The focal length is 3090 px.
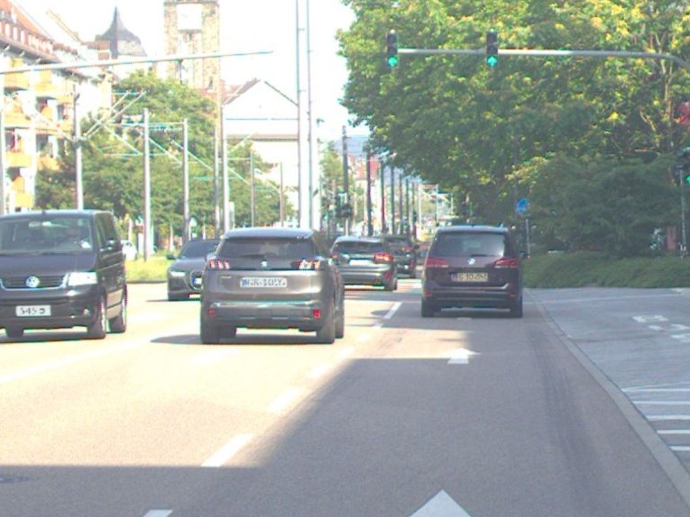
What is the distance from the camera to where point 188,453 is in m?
21.1

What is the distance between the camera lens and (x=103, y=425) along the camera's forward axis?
24.1 m

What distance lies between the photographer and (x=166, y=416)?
25224 millimetres

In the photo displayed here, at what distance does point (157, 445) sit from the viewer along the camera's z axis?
72.0 ft

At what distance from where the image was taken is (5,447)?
21716 mm

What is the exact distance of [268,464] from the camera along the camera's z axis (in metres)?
20.2

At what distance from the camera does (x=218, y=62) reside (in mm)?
70657
